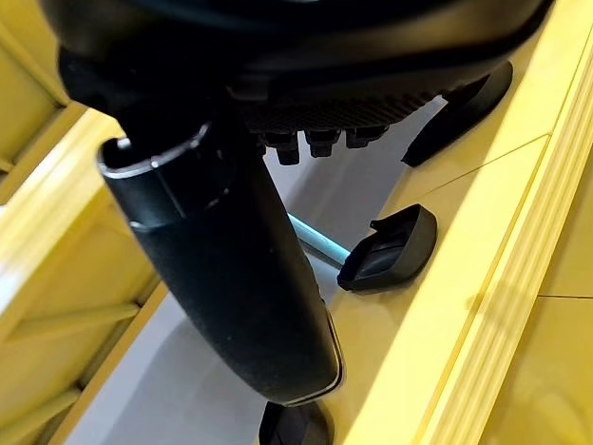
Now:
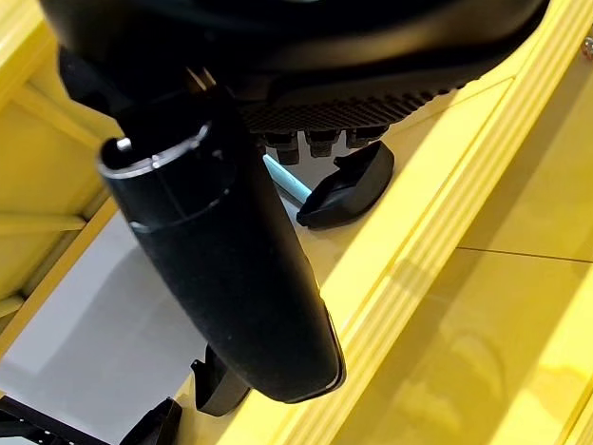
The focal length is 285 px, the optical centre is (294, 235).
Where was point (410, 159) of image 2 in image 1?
[453, 220]
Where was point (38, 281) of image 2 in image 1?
[94, 372]
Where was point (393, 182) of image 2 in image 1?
[440, 244]
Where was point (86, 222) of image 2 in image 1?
[139, 307]
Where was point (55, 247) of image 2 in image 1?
[111, 335]
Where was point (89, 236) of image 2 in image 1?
[143, 320]
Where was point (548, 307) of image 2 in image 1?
out of view
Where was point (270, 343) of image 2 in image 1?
on the gripper
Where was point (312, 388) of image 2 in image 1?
on the gripper
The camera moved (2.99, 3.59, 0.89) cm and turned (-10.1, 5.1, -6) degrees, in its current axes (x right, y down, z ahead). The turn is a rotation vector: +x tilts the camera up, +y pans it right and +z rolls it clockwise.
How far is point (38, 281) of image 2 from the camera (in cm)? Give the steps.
In image 1: (94, 372)
Lens distortion: small
Corrected for the turn = (94, 372) rotated by (10.1, -5.1, 6) degrees = (57, 299)
Shift in x = 57 - 38 = 19 px
Pixels from centre = 57 - 294 = -237 px
Depth = (focal length * move right - pixels from centre * move ahead) / shift = (285 * 2.99 - (-237) * 0.89) / 19 = (852.15 - (-210.93)) / 19 = 1063.08 / 19 = 56.0 cm
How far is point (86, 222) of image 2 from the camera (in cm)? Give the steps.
In image 1: (139, 307)
Lens distortion: small
Corrected for the turn = (139, 307) rotated by (10.1, -5.1, 6) degrees = (104, 240)
Shift in x = 104 - 86 = 18 px
Pixels from centre = 104 - 294 = -190 px
Depth = (focal length * move right - pixels from centre * move ahead) / shift = (285 * 2.99 - (-190) * 0.89) / 18 = (852.15 - (-169.1)) / 18 = 1021.25 / 18 = 56.7 cm
